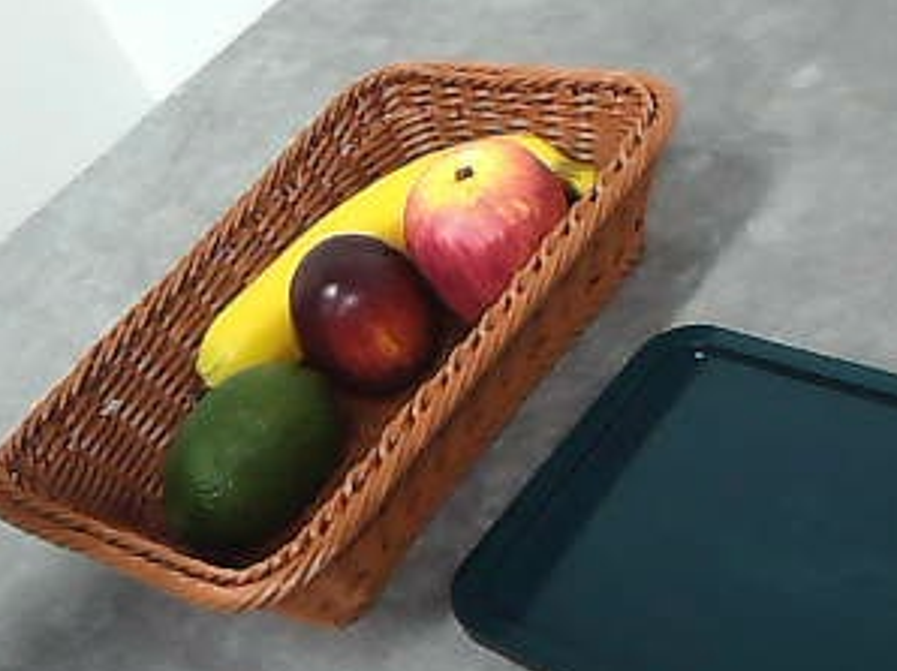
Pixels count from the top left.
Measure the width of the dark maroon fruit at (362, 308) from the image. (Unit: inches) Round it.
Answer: It's about 2 inches across.
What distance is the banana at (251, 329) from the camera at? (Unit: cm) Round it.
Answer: It's roughly 58 centimeters from the lens.
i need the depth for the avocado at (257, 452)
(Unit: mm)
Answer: It's 516 millimeters away.
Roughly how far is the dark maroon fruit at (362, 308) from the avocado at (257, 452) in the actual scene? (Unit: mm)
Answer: approx 75 millimeters
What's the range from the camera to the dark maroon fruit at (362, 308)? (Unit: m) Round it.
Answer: Maybe 0.54 meters.
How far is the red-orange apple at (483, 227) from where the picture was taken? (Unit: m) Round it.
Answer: About 0.54 meters from the camera.
